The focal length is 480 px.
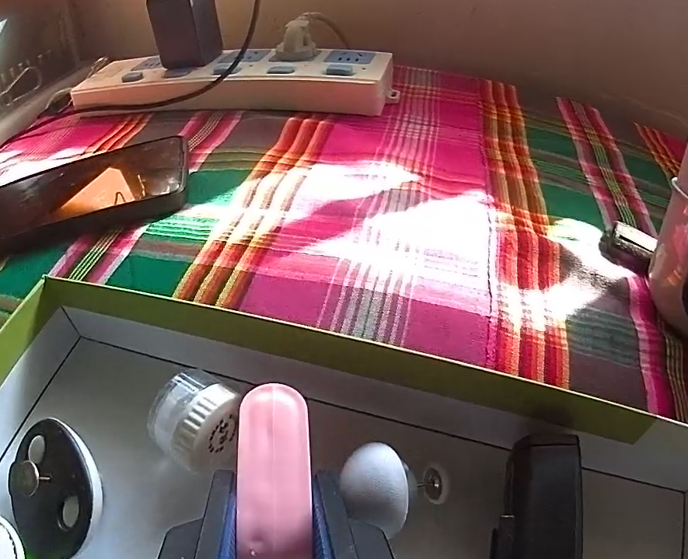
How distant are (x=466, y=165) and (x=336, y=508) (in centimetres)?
22.1

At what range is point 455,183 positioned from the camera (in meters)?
0.253

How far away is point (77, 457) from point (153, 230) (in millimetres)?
137

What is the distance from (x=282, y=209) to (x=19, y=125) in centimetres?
34.3

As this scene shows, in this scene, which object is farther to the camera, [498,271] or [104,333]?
[498,271]

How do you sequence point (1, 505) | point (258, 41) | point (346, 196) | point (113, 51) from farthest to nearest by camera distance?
point (113, 51)
point (258, 41)
point (346, 196)
point (1, 505)

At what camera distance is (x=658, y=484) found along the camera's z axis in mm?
125

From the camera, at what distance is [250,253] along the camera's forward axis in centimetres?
20.8

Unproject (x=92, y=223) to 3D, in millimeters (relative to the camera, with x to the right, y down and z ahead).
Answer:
(-128, -33, 223)

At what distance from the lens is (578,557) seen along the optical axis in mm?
92

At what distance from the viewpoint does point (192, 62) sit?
33.5cm

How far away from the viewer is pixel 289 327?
0.133 meters

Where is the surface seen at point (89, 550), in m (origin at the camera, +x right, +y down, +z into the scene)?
(-0.076, 0.080, 0.112)

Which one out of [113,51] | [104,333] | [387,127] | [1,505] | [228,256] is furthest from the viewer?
[113,51]

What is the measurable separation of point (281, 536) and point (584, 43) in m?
0.447

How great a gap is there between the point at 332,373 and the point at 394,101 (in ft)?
0.826

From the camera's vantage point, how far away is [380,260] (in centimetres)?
20.4

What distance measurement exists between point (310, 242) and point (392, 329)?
6.0 centimetres

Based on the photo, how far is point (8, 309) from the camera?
187 mm

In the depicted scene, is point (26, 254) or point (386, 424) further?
point (26, 254)

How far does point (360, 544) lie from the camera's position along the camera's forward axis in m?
0.084

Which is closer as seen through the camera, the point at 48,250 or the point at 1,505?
the point at 1,505

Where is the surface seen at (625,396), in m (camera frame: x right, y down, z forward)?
(0.110, 0.039, 0.158)
